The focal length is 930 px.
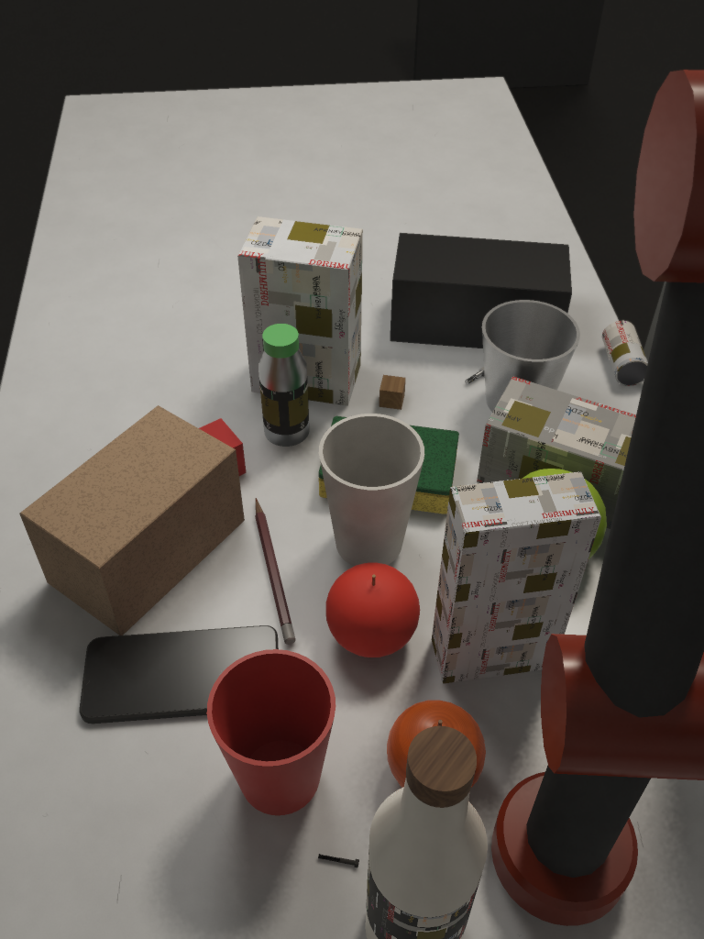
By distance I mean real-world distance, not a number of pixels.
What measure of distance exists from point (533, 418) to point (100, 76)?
2.938 m

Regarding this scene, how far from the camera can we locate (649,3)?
3652mm

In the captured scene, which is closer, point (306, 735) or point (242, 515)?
point (306, 735)

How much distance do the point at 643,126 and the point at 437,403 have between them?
248.1 centimetres

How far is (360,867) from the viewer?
0.597 m

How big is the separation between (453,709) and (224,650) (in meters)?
0.184

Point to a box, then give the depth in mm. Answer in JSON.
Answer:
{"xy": [306, 299], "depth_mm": 804}

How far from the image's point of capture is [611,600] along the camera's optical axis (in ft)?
1.319

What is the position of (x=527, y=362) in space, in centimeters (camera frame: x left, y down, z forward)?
(-15.2, -9.2, 80.3)

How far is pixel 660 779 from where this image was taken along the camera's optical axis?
0.638m

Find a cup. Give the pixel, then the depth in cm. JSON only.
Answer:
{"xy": [273, 726], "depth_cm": 64.0}

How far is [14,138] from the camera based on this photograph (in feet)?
9.544

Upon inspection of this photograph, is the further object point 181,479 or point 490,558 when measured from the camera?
point 181,479

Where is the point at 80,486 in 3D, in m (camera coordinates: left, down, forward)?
(0.204, 0.013, 0.699)

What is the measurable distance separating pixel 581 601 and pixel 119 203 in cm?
74.1

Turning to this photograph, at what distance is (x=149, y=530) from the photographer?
679 mm

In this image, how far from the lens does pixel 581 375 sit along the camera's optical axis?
91.9 cm

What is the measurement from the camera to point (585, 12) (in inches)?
117.58

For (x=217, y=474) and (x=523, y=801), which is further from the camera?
(x=217, y=474)
